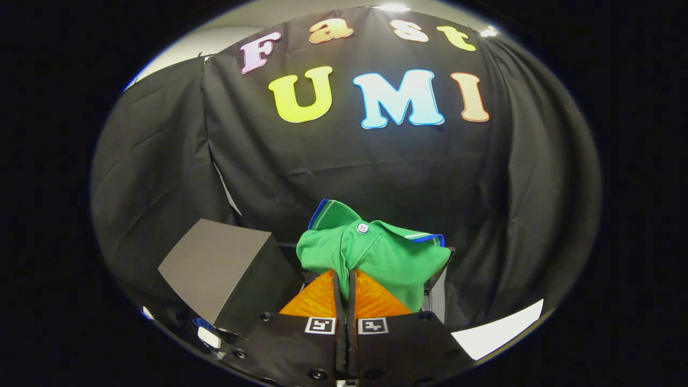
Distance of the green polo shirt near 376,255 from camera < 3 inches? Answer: Nope
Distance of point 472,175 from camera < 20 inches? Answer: Nope
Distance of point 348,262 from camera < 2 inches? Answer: Nope
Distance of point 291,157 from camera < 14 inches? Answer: Nope
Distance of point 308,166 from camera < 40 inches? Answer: Yep
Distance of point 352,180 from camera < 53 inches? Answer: Yep
